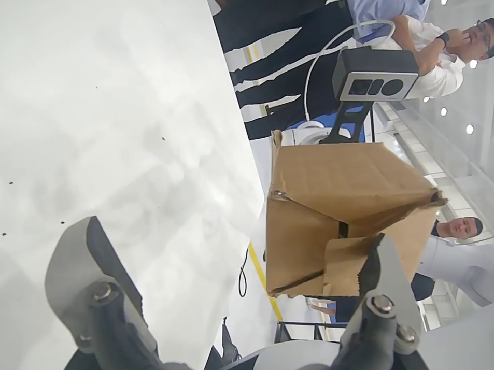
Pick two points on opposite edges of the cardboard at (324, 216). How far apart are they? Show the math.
Real size ≈ 8.7 cm
Opposite edges: (266, 212), (432, 224)
Size in pixels = √((432 − 266)² + (224 − 212)²) = 166 px
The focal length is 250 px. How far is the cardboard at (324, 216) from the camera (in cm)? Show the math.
Distance from the camera = focal length × real size / size in pixels = 250 × 8.7 / 166 = 13.1 cm
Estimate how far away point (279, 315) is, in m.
2.56
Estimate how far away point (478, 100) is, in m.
4.04
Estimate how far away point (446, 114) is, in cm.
481.5
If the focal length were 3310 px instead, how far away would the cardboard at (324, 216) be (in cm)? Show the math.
Distance from the camera = focal length × real size / size in pixels = 3310 × 8.7 / 166 = 173.5 cm
